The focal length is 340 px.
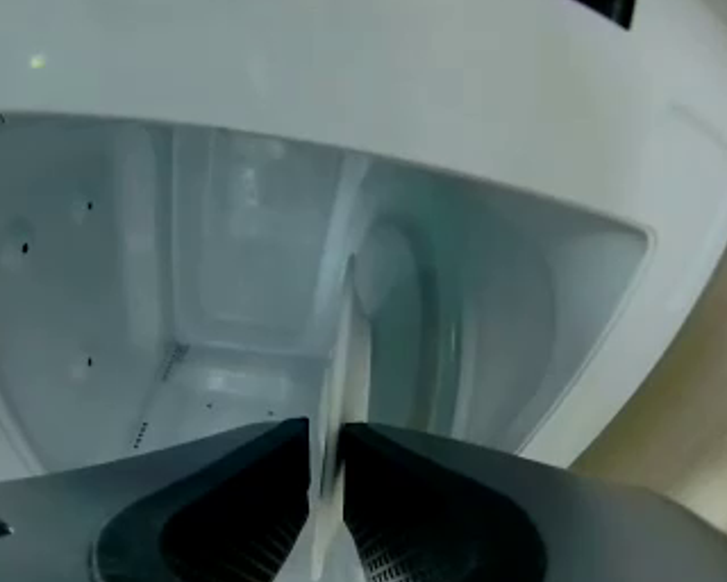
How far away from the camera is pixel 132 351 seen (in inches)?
10.33

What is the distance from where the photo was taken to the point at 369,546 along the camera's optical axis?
0.337 feet

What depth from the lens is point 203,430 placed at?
0.301 m

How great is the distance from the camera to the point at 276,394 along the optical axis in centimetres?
35.9

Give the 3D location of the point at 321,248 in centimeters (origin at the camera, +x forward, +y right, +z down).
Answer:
(32.5, -4.0, -4.0)

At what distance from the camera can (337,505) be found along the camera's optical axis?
11.6 cm

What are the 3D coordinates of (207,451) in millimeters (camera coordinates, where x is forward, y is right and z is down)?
(80, -39, 42)

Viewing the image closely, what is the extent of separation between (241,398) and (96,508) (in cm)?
31.6

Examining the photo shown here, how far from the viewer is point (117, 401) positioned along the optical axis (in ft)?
0.764

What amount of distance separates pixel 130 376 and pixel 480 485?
296 millimetres

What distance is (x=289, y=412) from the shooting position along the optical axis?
351 millimetres

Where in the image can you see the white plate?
(341, 351)

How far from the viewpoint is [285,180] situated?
0.281 metres
